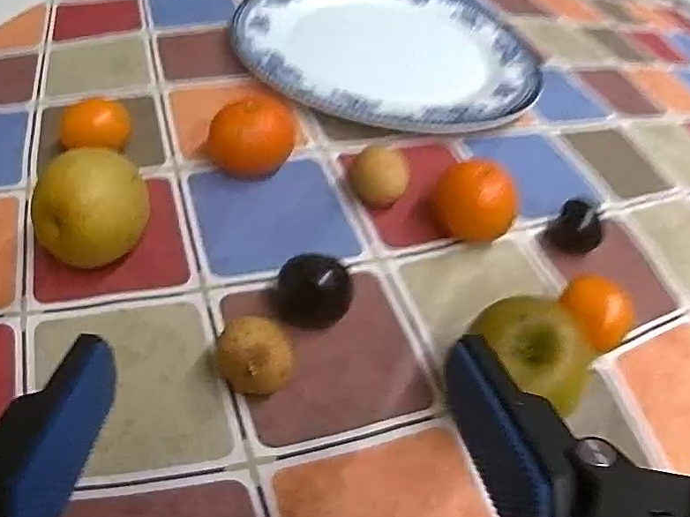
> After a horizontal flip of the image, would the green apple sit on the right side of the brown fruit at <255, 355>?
No.
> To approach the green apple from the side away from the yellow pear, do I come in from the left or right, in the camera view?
Right.
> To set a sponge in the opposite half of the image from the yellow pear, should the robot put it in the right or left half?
Right.
